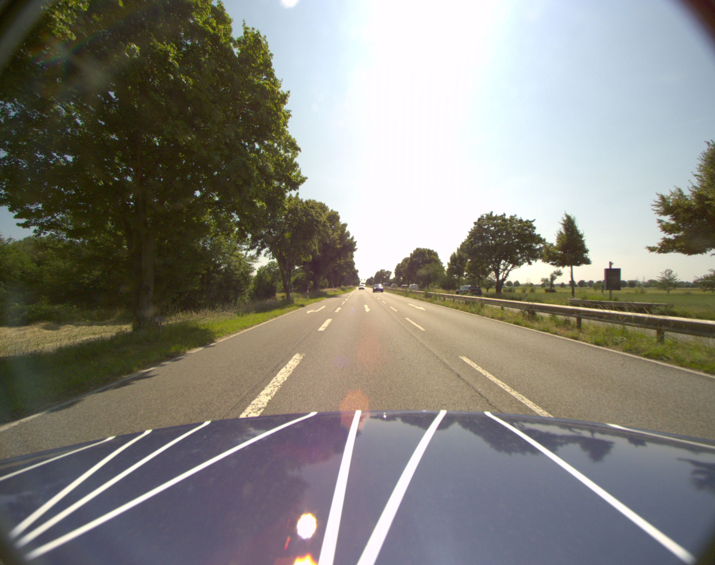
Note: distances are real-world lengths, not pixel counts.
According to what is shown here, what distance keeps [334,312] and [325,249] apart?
2523 cm

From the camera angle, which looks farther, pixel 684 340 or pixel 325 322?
pixel 325 322

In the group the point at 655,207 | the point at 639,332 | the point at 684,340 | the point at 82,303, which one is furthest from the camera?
the point at 82,303

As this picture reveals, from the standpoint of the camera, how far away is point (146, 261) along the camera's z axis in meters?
8.57

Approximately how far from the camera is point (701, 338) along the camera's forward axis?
465cm

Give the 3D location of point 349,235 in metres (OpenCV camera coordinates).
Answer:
(-1.37, -7.52, 38.20)

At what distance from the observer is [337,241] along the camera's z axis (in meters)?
35.8

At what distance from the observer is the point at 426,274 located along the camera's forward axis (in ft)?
225

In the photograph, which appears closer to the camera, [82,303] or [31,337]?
[31,337]

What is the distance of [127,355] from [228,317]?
334 inches

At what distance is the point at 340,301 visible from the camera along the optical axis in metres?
24.9

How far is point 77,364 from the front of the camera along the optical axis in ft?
18.8

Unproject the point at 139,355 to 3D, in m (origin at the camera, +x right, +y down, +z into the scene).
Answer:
(-5.54, 1.78, 6.34)

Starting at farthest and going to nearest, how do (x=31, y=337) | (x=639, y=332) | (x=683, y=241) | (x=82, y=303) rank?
(x=82, y=303) → (x=683, y=241) → (x=31, y=337) → (x=639, y=332)

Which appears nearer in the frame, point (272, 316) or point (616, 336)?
point (616, 336)

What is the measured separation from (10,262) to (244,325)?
27.2 meters

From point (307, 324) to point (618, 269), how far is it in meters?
20.4

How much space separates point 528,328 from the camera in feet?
27.2

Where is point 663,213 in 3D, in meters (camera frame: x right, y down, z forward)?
(19.76, -4.68, 16.31)

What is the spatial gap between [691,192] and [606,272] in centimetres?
651

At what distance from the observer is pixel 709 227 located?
1467cm

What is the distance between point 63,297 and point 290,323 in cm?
2457

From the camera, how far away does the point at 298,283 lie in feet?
206
